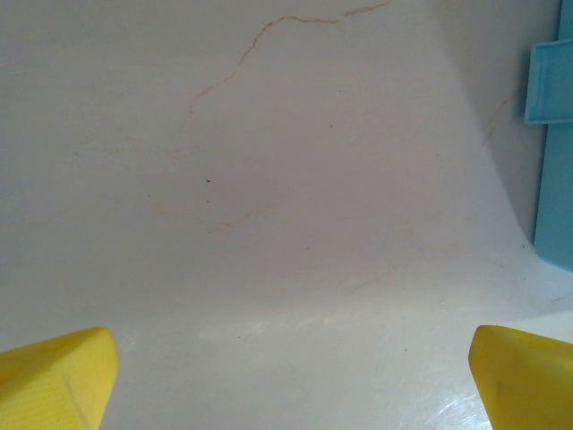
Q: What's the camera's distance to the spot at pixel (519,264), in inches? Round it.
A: ~10 inches
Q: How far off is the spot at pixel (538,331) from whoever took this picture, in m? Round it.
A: ~0.28 meters
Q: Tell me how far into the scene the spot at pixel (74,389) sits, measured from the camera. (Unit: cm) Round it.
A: ~8 centimeters
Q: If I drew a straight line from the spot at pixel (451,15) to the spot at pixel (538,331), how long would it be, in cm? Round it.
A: ~24 centimeters
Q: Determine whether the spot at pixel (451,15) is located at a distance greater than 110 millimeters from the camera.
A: yes
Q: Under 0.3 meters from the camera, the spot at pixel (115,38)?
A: yes
